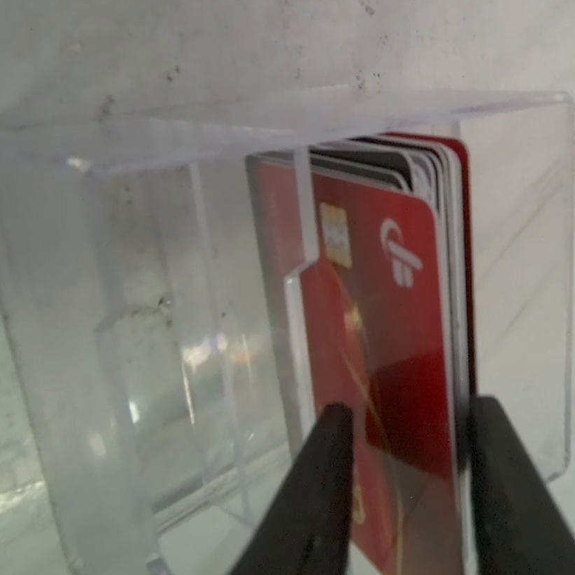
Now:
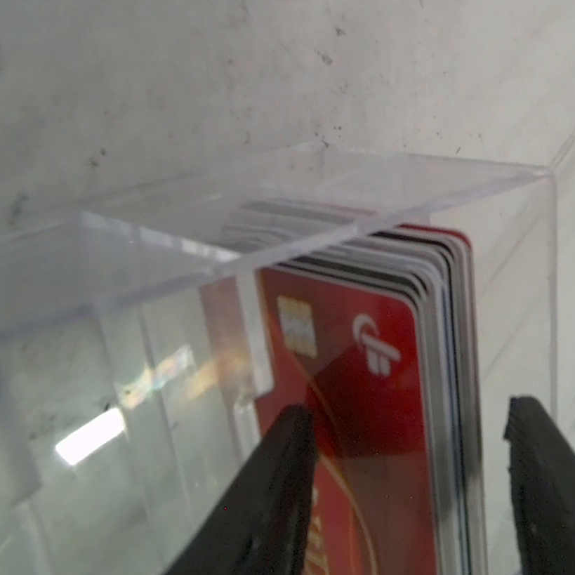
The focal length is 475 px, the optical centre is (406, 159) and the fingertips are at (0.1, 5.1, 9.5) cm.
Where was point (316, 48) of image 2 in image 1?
out of view
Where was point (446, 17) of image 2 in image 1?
out of view
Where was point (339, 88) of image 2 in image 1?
[379, 38]
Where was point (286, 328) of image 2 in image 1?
[326, 236]
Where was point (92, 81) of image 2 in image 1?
[172, 4]
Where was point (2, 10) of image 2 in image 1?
out of view
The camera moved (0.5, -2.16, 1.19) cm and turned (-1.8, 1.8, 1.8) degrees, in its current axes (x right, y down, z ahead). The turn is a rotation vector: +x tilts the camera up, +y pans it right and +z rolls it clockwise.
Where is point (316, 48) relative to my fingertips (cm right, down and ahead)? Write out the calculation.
Same point in image 1: out of view, so can't triangulate
Depth ≈ 13.5 cm
Right of the camera ≈ -2.5 cm
Down from the camera ≈ -2.9 cm
From the fingertips = (right, down, depth) - fingertips = (-2.5, -2.9, 13.5) - (0.1, 5.1, 9.5) = (-2.6, -8.0, 4.0) cm
Would the fingertips close on that exact spot? no
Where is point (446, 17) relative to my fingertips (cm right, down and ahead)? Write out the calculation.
Same point in image 1: out of view, so can't triangulate
Depth ≈ 16.6 cm
Right of the camera ≈ 1.4 cm
Down from the camera ≈ -4.6 cm
From the fingertips = (right, down, depth) - fingertips = (1.4, -4.6, 16.6) - (0.1, 5.1, 9.5) = (1.3, -9.7, 7.1) cm
Would the fingertips close on that exact spot? no
